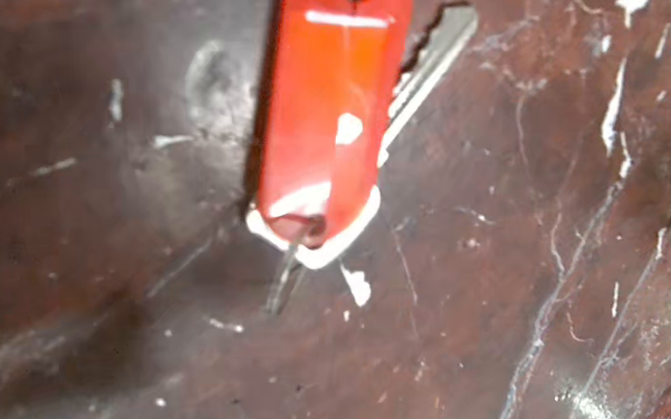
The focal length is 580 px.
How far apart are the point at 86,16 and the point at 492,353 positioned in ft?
0.443

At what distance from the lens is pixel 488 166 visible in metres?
0.128

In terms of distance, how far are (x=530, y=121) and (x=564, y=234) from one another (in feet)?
0.135

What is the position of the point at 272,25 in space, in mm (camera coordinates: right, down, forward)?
(-10, -26, 86)

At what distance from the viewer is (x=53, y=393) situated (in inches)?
3.87

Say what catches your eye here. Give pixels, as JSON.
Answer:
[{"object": "tilted keyring", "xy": [335, 95]}]

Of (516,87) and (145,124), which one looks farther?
(516,87)

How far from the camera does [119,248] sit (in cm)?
9.1

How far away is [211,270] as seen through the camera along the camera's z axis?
0.103 m

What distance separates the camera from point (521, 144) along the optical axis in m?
0.130

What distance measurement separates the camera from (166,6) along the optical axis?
7.6cm

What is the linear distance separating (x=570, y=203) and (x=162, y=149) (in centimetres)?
10.7

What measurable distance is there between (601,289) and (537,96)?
8.1 cm

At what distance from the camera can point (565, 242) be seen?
0.522 feet

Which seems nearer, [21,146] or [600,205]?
[21,146]

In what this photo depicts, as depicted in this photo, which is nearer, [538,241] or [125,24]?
[125,24]

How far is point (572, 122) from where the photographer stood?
135mm

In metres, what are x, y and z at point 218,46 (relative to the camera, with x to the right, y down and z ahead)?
(-0.017, -0.023, 0.083)
